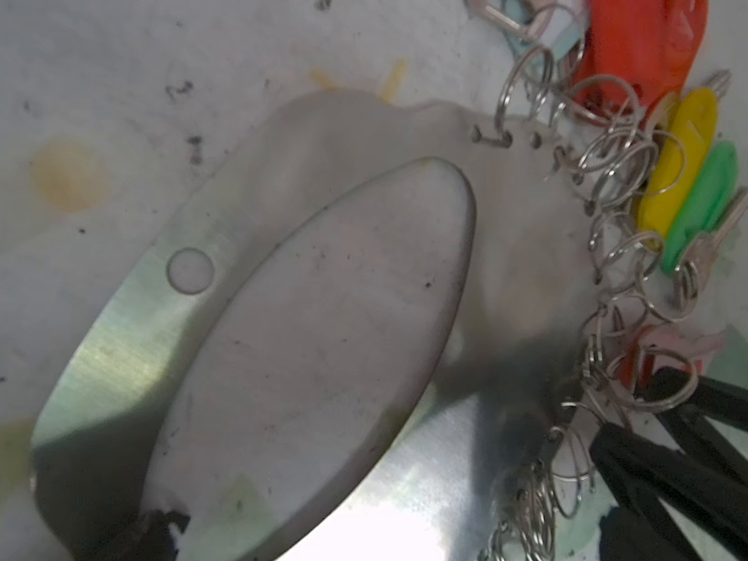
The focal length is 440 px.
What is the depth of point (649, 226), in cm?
13.8
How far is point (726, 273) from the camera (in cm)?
16.5
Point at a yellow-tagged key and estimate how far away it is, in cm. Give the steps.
Position in the image: (692, 127)
Edge pixels: (652, 229), (708, 88)
Apparent size = √((708 − 652)² + (229 − 88)²) = 152 px
True size ≈ 4.6 cm
Distance from the camera = focal length × true size / apparent size = 440 × 4.6 / 152 = 13.3 cm
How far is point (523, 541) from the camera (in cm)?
13.8
